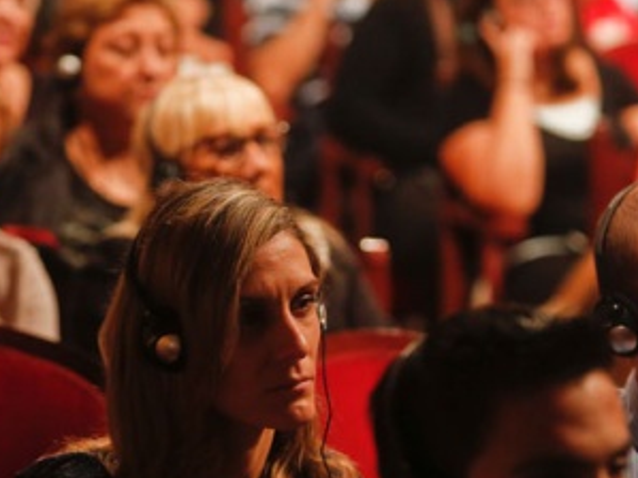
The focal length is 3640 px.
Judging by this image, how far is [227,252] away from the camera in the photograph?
4.06 meters

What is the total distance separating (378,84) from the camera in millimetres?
8962

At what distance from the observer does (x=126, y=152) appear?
7435mm

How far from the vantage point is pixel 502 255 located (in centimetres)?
837

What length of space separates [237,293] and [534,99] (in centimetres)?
481

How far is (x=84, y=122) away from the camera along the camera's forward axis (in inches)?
294

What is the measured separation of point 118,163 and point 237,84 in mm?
978

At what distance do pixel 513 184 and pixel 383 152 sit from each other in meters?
0.57

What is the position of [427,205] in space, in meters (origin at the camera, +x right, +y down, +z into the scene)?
(0.26, -0.08, 8.63)

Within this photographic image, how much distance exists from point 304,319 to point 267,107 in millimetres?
2270

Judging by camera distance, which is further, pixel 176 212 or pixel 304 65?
pixel 304 65

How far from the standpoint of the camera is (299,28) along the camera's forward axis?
1026cm

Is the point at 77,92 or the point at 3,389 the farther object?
the point at 77,92

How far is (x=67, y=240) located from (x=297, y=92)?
143 inches

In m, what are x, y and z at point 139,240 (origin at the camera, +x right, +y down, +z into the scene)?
(-0.20, 0.00, 4.13)

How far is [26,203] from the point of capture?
7209 millimetres

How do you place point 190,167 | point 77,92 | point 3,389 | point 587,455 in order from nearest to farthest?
point 587,455 → point 3,389 → point 190,167 → point 77,92

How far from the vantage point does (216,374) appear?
160 inches

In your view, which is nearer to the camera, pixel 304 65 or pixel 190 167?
pixel 190 167

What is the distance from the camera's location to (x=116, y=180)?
726 centimetres

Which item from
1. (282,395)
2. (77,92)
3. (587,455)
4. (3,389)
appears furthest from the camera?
(77,92)

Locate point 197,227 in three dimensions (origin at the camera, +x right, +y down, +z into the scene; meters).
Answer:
(-0.14, -0.01, 4.07)

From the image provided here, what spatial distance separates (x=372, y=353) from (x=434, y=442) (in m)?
2.30
